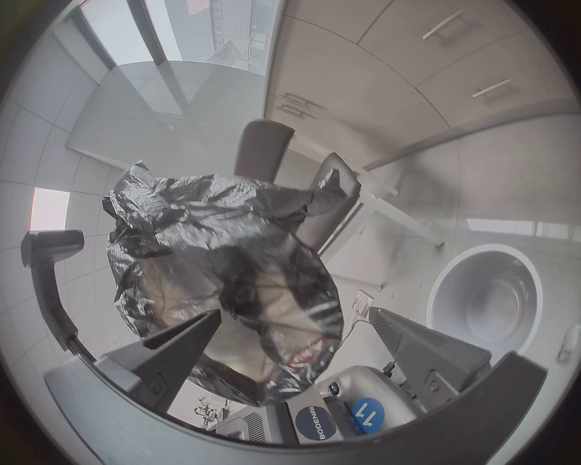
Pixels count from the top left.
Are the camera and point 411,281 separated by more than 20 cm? Yes
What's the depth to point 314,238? Approximately 42.8 cm
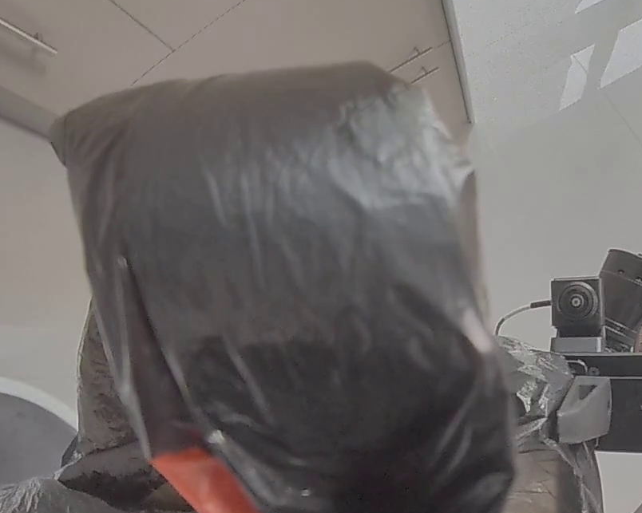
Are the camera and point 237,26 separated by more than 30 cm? Yes
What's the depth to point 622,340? Approximately 22.7 cm
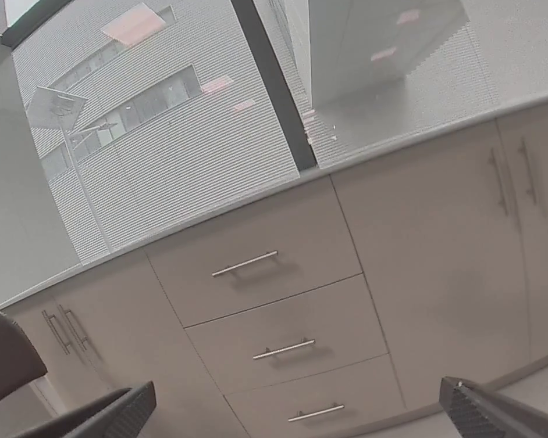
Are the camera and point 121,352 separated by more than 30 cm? Yes
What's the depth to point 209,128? Approximately 113.3 cm
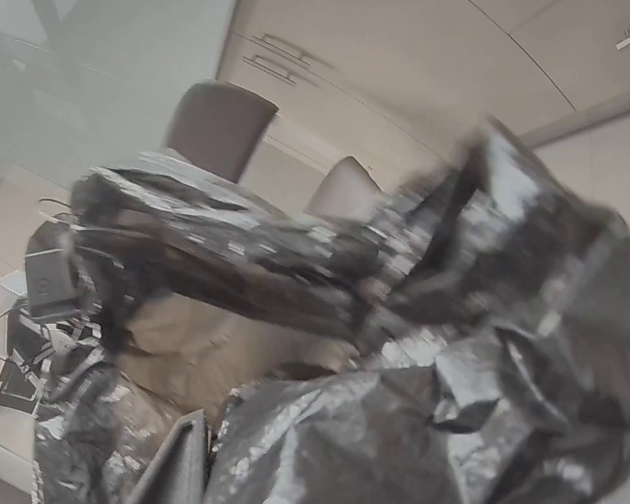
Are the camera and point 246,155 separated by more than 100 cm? No
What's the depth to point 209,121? Approximately 65.6 cm
